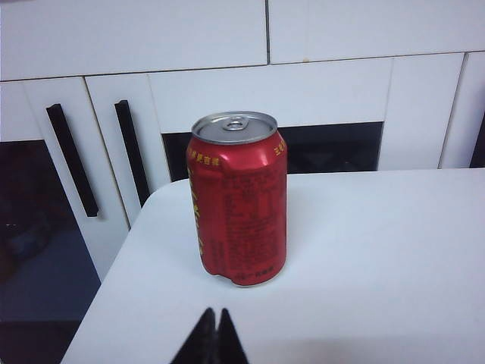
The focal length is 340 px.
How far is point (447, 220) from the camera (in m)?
0.294
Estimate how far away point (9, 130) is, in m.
0.405
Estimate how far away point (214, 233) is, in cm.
22.2
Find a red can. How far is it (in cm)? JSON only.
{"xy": [236, 151], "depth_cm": 19.1}
